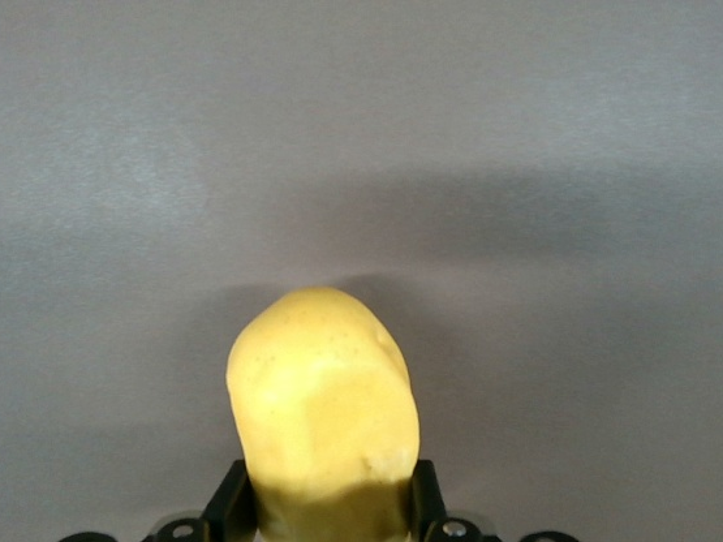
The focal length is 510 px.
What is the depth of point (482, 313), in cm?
18.5
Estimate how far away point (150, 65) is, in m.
0.159
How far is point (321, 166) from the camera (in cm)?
17.0
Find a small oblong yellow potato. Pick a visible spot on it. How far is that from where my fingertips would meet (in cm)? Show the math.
Where the fingertips would meet: at (333, 509), depth: about 16.4 cm
Small oblong yellow potato: at (318, 381), depth: about 12.8 cm
Ahead = object depth - fingertip depth = 12.8 - 16.4 = -3.6 cm
Right of the fingertips: about -0.1 cm
Down from the fingertips: about -4.6 cm
Total distance = sqrt(ahead^2 + right^2 + down^2) = sqrt((-3.6)^2 + (-0.1)^2 + (-4.6)^2) = 5.8 cm
